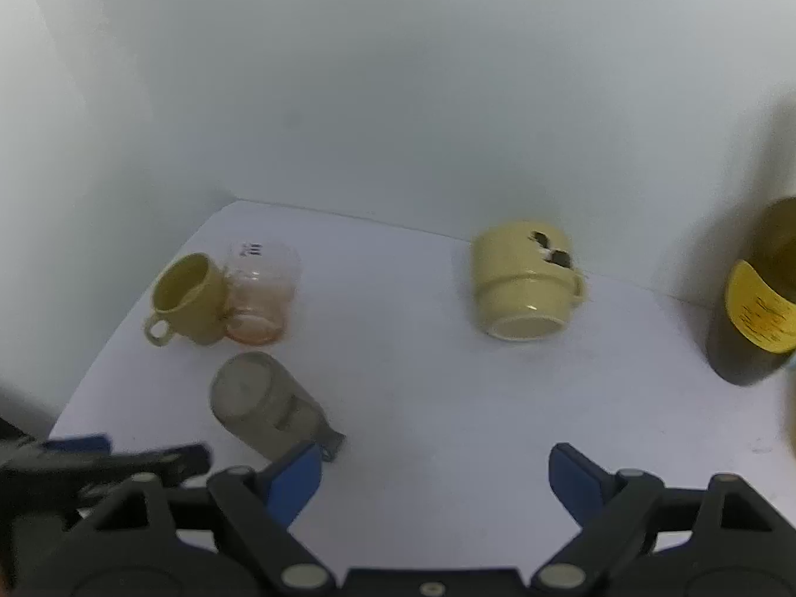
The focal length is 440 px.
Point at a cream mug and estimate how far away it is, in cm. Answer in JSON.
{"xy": [523, 281], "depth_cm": 34.9}
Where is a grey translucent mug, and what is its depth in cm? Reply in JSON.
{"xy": [266, 401], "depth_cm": 32.0}
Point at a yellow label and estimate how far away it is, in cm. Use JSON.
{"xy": [770, 312], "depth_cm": 25.3}
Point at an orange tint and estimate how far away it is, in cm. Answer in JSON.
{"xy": [261, 292], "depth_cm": 43.4}
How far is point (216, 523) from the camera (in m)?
0.075
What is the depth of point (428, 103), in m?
0.361
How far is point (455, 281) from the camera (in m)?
0.467
